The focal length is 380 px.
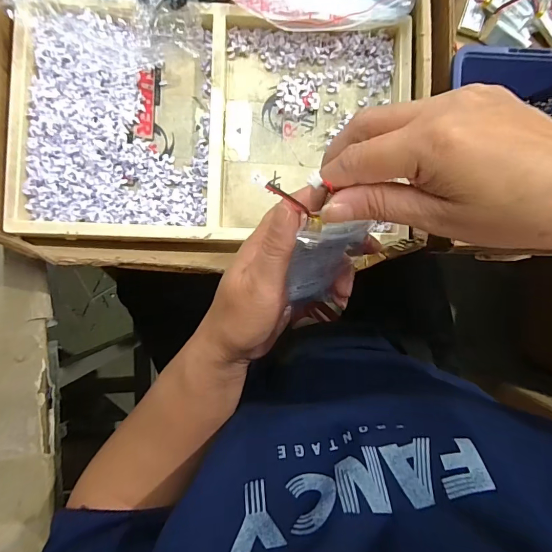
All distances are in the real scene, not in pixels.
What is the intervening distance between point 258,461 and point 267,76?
30.2 centimetres

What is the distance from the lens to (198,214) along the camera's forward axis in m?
0.323

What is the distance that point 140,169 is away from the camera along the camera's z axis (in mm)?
322

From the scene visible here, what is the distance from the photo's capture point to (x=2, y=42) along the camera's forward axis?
0.304 m

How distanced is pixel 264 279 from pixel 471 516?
0.155m

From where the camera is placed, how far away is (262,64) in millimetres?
329

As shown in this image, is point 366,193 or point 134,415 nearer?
point 366,193

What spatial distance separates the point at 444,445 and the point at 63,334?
1.050 m

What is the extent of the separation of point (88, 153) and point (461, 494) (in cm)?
35.0

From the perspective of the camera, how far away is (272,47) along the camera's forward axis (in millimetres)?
327

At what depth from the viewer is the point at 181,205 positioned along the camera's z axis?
1.055 feet

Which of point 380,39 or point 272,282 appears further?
point 380,39

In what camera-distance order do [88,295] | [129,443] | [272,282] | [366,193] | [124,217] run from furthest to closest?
[88,295], [124,217], [129,443], [272,282], [366,193]

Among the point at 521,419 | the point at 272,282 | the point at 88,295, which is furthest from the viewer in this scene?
the point at 88,295

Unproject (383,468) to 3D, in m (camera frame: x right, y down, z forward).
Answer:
(0.061, 0.109, 0.219)

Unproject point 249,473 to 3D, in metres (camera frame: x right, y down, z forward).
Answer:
(-0.016, 0.119, 0.235)

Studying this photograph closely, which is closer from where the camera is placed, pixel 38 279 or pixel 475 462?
pixel 475 462

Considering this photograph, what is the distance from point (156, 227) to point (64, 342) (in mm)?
879

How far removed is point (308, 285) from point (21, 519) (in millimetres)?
319

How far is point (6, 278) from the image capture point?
0.334 meters

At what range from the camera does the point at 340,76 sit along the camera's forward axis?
1.087 feet

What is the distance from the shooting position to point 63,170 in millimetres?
312

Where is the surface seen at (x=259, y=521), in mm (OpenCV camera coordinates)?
(-9, 132, 210)
